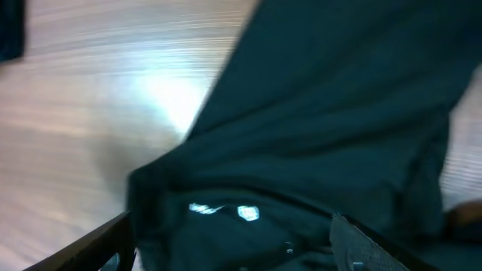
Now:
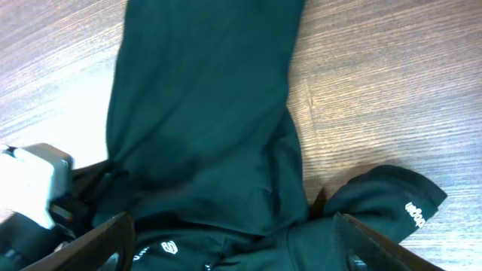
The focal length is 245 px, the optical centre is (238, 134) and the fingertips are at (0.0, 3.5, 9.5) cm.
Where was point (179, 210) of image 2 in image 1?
[280, 181]
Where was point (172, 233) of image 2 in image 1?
[261, 201]
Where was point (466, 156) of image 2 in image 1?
out of view
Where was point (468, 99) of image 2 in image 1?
out of view
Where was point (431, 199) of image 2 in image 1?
out of view
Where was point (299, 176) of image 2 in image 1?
[437, 186]
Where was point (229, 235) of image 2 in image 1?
[327, 223]
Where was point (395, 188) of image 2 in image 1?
out of view
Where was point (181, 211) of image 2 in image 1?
[282, 183]
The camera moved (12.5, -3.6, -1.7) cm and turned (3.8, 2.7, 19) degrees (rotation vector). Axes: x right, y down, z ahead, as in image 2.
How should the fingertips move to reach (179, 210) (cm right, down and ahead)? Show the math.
In image 1: (280, 181)
Lens distortion: small
With the camera's turn undone = (280, 181) rotated by (-3.8, -2.7, -19) degrees = (285, 183)
Shift in x = 285 - 179 = 106 px
Pixels from centre = 285 - 238 = 47 px
Depth = (focal length * move right - pixels from centre * move ahead) / shift = (245 * 12.5 - 47 * (-1.7)) / 106 = (3062.5 - (-79.9)) / 106 = 3142.4 / 106 = 29.6 cm
Right of the camera = (x - centre x) * depth / focal length = (179 - 238) * 29.6 / 245 = -7.1 cm
Down from the camera = (y - centre y) * depth / focal length = (210 - 134) * 29.6 / 245 = 9.2 cm
From the fingertips = (right, down, depth) - fingertips = (-7.1, 9.2, 29.6) - (0.0, 3.5, 9.5) = (-7.1, 5.7, 20.1) cm
Between the fingers? no
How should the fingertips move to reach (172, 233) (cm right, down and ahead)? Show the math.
In image 1: (261, 201)
Lens distortion: small
With the camera's turn undone = (261, 201) rotated by (-3.8, -2.7, -19) degrees = (273, 209)
Shift in x = 273 - 172 = 101 px
Pixels from centre = 273 - 238 = 35 px
Depth = (focal length * move right - pixels from centre * move ahead) / shift = (245 * 12.5 - 35 * (-1.7)) / 101 = (3062.5 - (-59.5)) / 101 = 3122 / 101 = 30.9 cm
Right of the camera = (x - centre x) * depth / focal length = (172 - 238) * 30.9 / 245 = -8.3 cm
Down from the camera = (y - centre y) * depth / focal length = (233 - 134) * 30.9 / 245 = 12.5 cm
From the fingertips = (right, down, depth) - fingertips = (-8.3, 12.5, 30.9) - (0.0, 3.5, 9.5) = (-8.3, 9.0, 21.4) cm
Between the fingers? no
